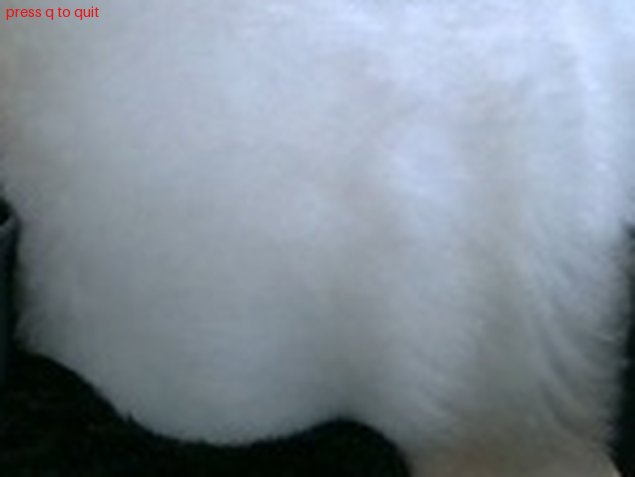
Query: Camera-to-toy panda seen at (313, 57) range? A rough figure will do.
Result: 7 cm.
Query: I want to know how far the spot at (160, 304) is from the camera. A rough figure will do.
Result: That's 7 cm.
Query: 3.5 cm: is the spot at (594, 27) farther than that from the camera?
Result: Yes
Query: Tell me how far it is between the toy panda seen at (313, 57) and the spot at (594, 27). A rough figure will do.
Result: Estimated: 2 cm.
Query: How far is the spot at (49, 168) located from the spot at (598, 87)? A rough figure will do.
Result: Looks like 4 cm.
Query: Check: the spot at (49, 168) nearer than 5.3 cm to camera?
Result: No
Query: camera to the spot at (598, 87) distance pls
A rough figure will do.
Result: Approximately 8 cm.
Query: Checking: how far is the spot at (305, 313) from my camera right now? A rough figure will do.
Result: 7 cm, roughly.
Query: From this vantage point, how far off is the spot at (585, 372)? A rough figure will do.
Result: Approximately 8 cm.
